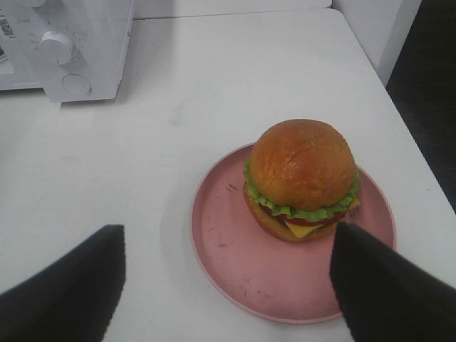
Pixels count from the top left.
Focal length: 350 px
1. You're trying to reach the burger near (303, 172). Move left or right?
right
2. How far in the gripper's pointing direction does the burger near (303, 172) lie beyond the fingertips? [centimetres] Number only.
17.7
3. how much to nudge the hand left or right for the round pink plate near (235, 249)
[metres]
right by 0.012
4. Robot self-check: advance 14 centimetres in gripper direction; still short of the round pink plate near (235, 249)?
yep
